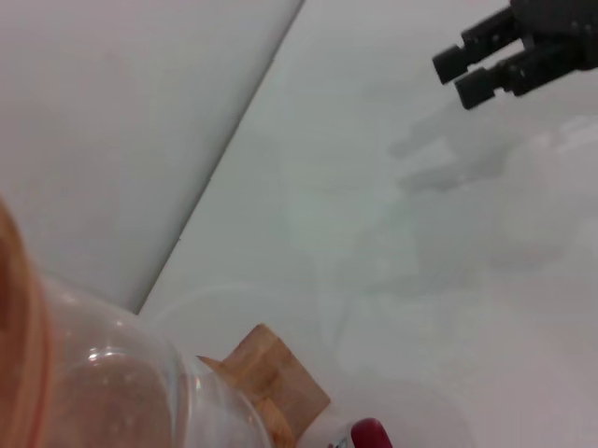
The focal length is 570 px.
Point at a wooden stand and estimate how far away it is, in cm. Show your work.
Pixel: (260, 368)
Edges: (250, 399), (296, 359)
Apparent span = sqrt((296 - 250)^2 + (399 - 359)^2) = 61 px
Physical span: about 3.3 cm
Depth = focal length * physical span / apparent span = 570 * 3.3 / 61 = 30.8 cm
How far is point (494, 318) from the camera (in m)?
0.393
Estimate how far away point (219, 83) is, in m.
0.516
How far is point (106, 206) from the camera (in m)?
0.425
